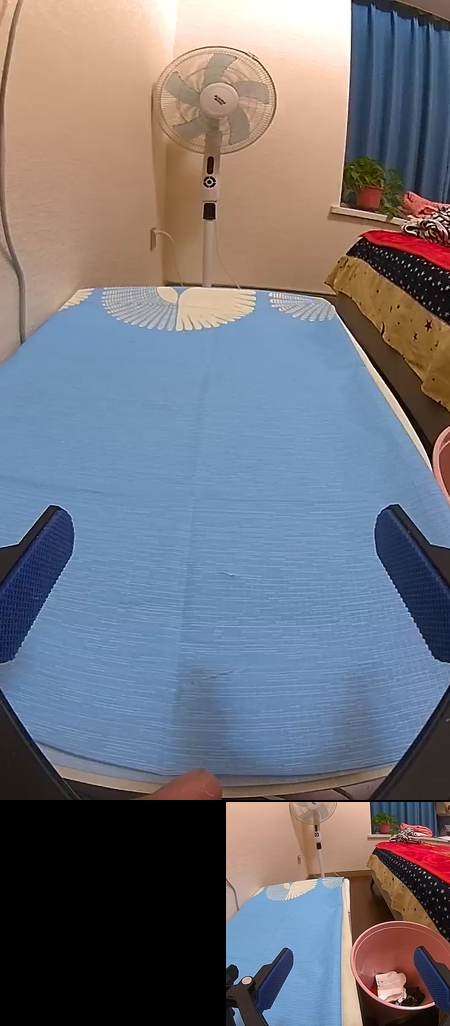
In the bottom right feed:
Order the surface at (293, 904) and the pink bin at (404, 933) by distance to the camera: which is closest?
=> the pink bin at (404, 933)
State how much farther from the camera the surface at (304, 872) is than the surface at (276, 899).
=> approx. 0.977 meters
Pick the nearer of the surface at (304, 985) and the surface at (303, 840).
=> the surface at (304, 985)
From the camera, how far is the surface at (331, 923)?
=> approx. 0.394 meters
In this photo, does the surface at (285, 984) lie less than 0.6 meters from the point the shot was taken from?
=> yes
